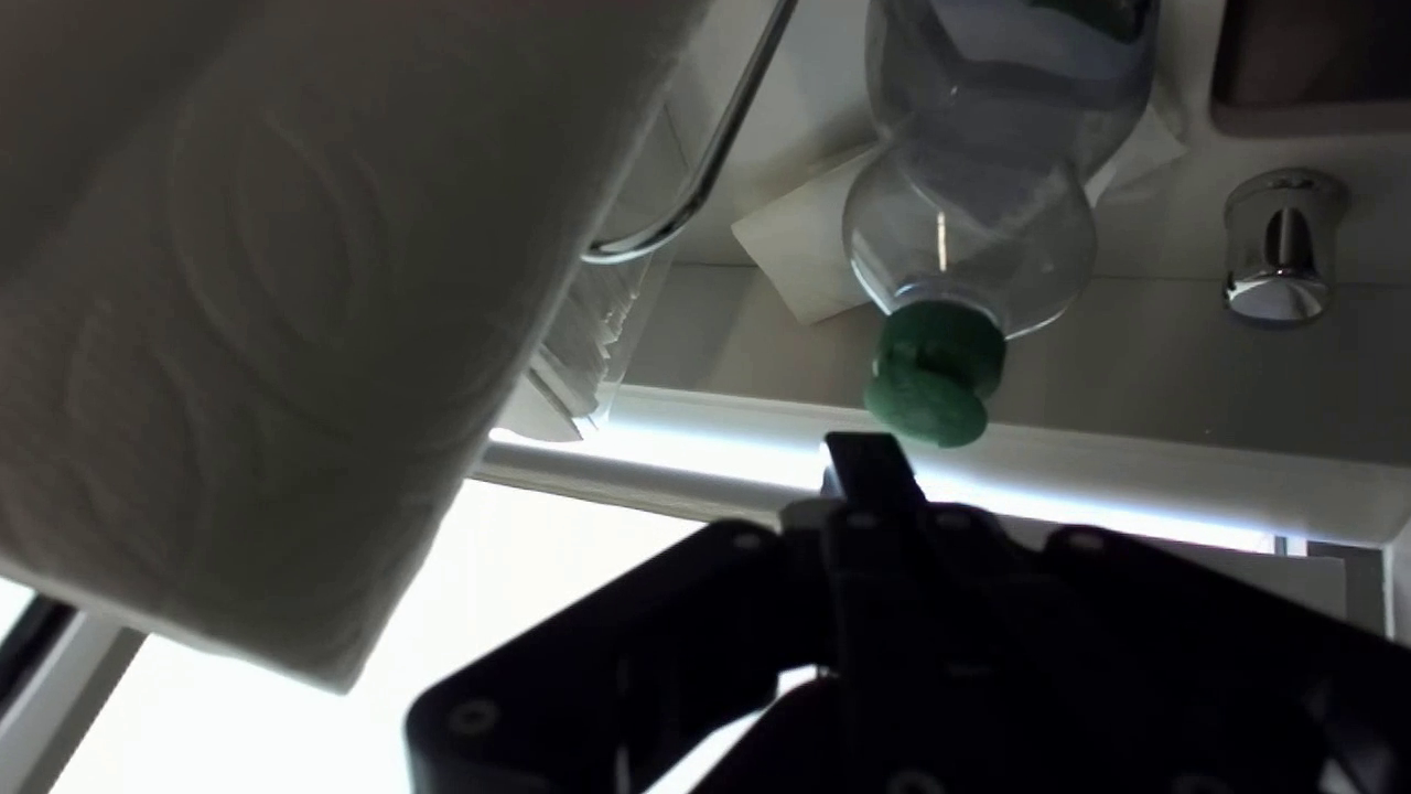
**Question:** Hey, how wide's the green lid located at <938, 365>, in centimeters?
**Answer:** 2.8

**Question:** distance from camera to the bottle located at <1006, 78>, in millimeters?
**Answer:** 212

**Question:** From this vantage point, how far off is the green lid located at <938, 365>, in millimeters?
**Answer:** 185

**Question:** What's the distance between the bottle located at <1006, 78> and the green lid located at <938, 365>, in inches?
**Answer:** 3.3

